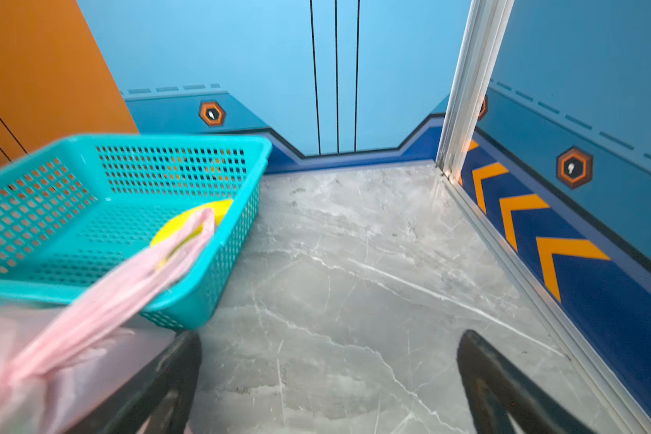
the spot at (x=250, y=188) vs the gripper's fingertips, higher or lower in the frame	higher
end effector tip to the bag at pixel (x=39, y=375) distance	17.0 cm
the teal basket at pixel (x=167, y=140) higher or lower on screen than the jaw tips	higher
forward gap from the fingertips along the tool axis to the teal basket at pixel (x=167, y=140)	33.5 cm
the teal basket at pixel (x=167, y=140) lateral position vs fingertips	24.4 cm left
